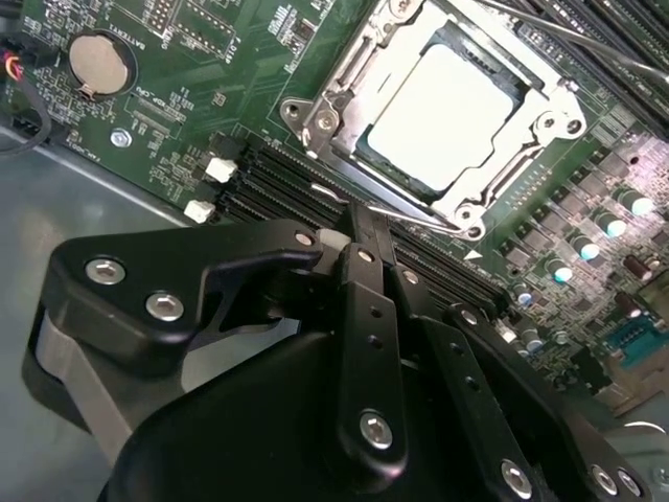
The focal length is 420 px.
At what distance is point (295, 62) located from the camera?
151 mm

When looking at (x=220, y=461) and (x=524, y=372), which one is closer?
(x=220, y=461)

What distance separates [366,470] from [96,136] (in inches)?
6.50

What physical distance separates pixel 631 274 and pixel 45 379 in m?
0.232

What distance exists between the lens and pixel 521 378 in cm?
10.2

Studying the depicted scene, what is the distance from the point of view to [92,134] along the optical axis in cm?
16.5

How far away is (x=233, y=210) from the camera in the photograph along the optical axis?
0.179 meters

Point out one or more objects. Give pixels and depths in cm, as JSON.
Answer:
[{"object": "motherboard socket", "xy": [434, 116], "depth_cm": 15.2}]

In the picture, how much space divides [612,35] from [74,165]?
0.208m

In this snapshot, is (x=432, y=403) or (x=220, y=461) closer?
(x=220, y=461)

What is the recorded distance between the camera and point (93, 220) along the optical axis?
0.179 metres

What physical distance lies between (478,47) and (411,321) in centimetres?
10.3

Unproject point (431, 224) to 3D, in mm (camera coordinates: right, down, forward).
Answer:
(43, -10, 181)

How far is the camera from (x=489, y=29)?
0.143 m

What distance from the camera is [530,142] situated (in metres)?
0.162

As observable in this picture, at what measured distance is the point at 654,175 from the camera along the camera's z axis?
6.74 inches

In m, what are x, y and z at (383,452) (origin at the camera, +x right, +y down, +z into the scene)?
(0.008, 0.031, 0.062)

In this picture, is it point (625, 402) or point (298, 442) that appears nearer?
point (298, 442)
